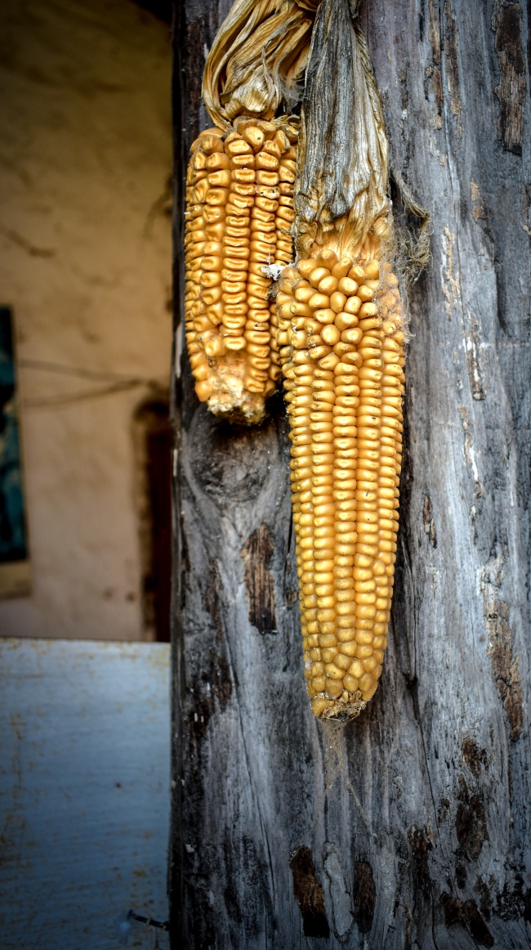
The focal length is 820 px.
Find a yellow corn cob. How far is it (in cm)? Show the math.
Pixel: (345, 465)
Edge pixels: (330, 249), (345, 716)
Size in pixels = √((345 − 330)² + (716 − 249)²) = 467 px
Actual size ≈ 18.0 cm
Depth = focal length × actual size ÷ size in pixels = 820 × 18.0 ÷ 467 = 31.6 cm
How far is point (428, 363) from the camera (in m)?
0.365
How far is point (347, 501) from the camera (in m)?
0.310
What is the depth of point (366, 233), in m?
0.331
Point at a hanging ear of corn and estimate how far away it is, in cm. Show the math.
Pixel: (237, 260)
Edge pixels: (228, 411), (245, 121)
Size in pixels = √((245 − 228)² + (411 − 121)²) = 290 px
Actual size ≈ 12.0 cm
Depth = focal length × actual size ÷ size in pixels = 820 × 12.0 ÷ 290 = 33.9 cm
